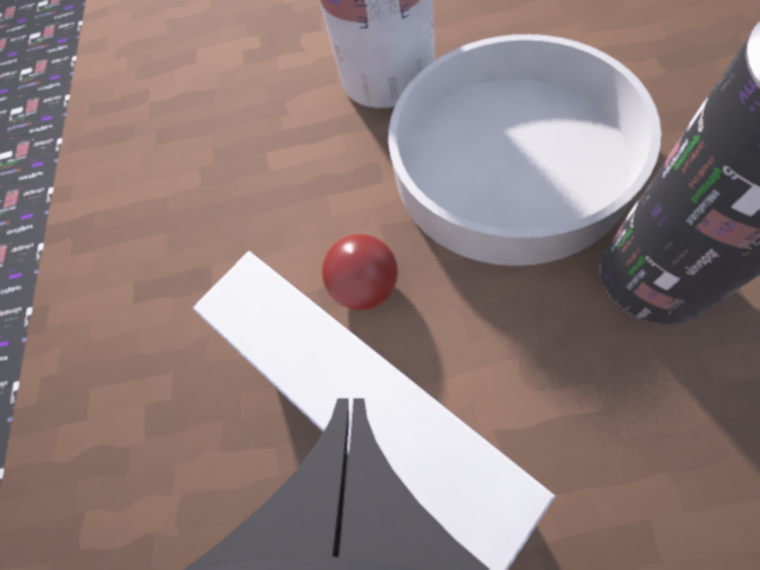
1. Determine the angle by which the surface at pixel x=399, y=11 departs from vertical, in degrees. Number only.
0
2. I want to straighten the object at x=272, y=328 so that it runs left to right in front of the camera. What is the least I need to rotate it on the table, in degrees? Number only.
40
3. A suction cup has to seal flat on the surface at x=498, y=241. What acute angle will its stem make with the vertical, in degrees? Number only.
90
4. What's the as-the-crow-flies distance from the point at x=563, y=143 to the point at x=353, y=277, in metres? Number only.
0.16
